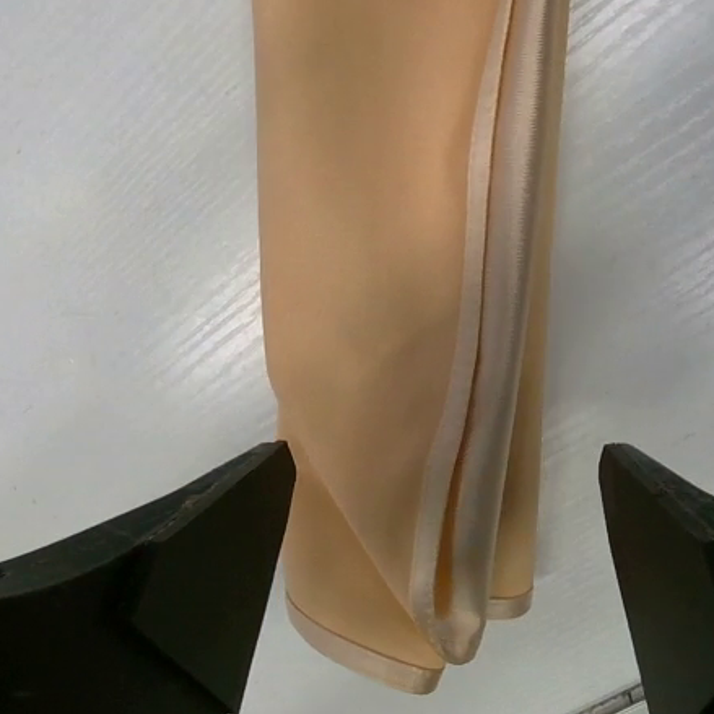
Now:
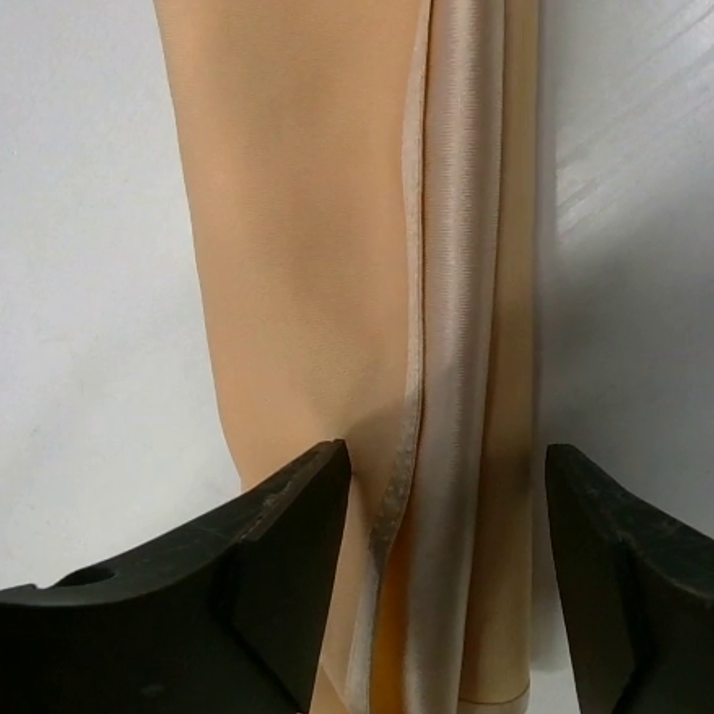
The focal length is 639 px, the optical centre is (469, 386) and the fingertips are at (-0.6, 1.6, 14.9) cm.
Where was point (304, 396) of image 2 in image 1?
[350, 340]
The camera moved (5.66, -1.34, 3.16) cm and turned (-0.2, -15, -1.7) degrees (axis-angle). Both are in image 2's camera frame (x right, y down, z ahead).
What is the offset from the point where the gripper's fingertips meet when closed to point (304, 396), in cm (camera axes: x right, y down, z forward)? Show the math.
Match in image 1: (350, 340)
Lens distortion: small
Without the rotation = (350, 340) rotated by (0.2, 15, 1.7) degrees = (520, 337)
Parallax in x = 520 - 304 = 216 px
Pixels from centre = 520 - 469 = 51 px
Depth = (focal length * move right - pixels from centre * move ahead) / parallax = (639 * 5.66 - 51 * 3.16) / 216 = (3616.74 - 161.16) / 216 = 3455.58 / 216 = 16.0 cm
Right of the camera = (x - centre x) * depth / focal length = (304 - 469) * 16.0 / 639 = -4.1 cm
Down from the camera = (y - centre y) * depth / focal length = (396 - 386) * 16.0 / 639 = 0.3 cm
Offset = (right, down, depth) - fingertips = (-4.1, 0.3, 16.0) - (-0.6, 1.6, 14.9) = (-3.5, -1.3, 1.1) cm
Between the fingers? no
